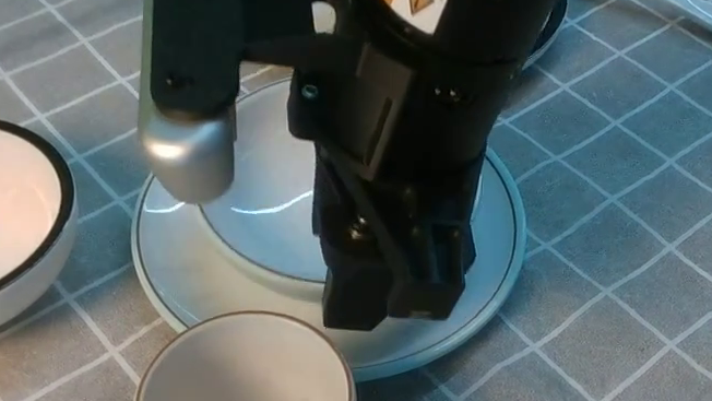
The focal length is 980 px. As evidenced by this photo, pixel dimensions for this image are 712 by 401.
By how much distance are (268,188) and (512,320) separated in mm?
129

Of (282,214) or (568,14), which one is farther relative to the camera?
(568,14)

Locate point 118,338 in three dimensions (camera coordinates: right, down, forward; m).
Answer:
(-0.103, 0.060, 0.436)

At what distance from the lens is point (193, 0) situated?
0.297 metres

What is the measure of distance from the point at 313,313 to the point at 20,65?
240 mm

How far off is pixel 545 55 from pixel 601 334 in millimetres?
202

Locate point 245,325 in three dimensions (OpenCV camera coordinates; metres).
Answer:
(-0.039, 0.044, 0.352)

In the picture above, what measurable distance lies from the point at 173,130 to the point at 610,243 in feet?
0.888

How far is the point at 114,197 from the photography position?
0.494m

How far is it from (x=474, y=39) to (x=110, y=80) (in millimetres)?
322

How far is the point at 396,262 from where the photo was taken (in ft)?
1.005

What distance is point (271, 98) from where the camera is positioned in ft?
1.634

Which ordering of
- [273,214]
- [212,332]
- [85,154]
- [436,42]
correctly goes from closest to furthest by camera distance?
[436,42]
[212,332]
[273,214]
[85,154]

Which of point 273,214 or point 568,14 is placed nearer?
point 273,214

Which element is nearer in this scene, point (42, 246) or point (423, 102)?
point (423, 102)

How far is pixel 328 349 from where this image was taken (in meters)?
0.344

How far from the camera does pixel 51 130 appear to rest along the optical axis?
0.526 meters

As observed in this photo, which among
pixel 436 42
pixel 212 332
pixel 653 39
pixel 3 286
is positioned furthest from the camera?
pixel 653 39

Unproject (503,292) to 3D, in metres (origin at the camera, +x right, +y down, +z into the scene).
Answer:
(0.065, 0.040, 0.430)

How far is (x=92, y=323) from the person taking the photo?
44.1 cm

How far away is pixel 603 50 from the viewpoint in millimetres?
579

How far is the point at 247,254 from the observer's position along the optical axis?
1.380 ft

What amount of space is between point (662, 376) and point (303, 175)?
19.0cm
